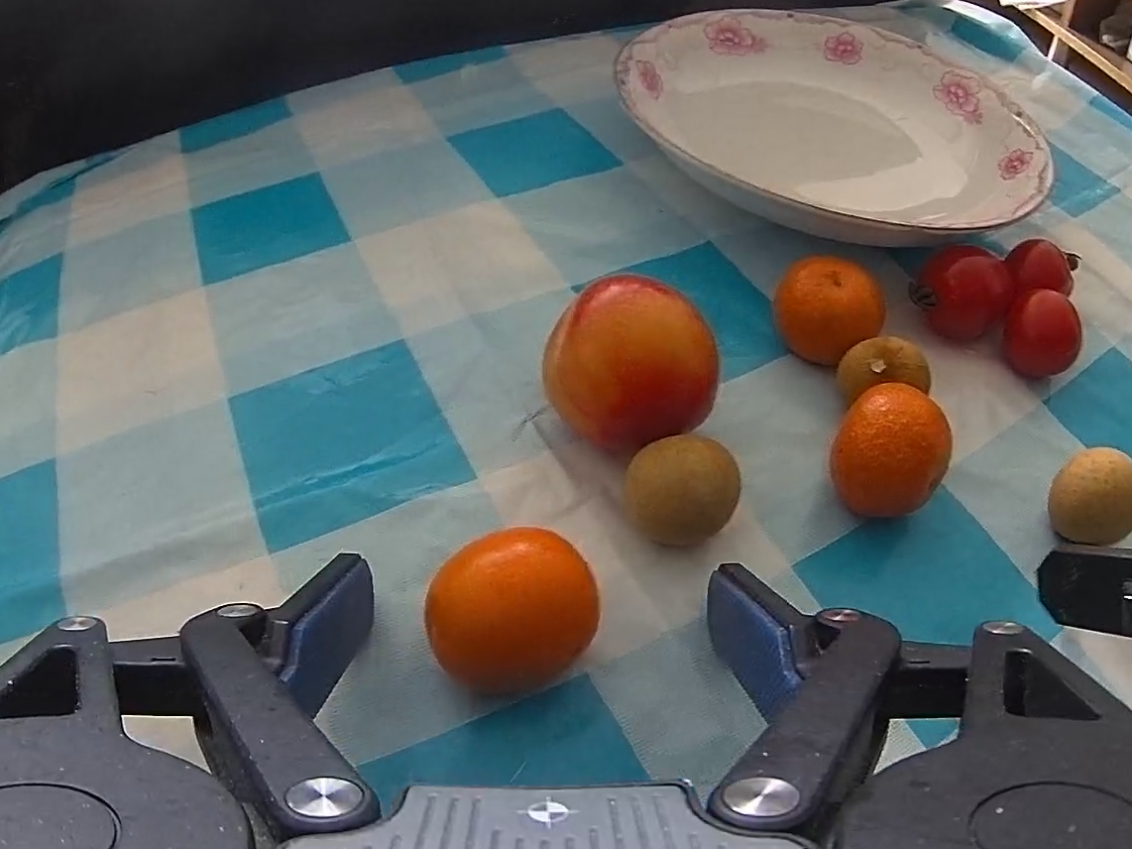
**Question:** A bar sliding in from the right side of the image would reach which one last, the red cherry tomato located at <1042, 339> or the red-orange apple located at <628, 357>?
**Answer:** the red-orange apple

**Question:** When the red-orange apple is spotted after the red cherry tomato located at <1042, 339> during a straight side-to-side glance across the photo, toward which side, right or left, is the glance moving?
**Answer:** left

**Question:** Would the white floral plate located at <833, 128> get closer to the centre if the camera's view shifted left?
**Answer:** no

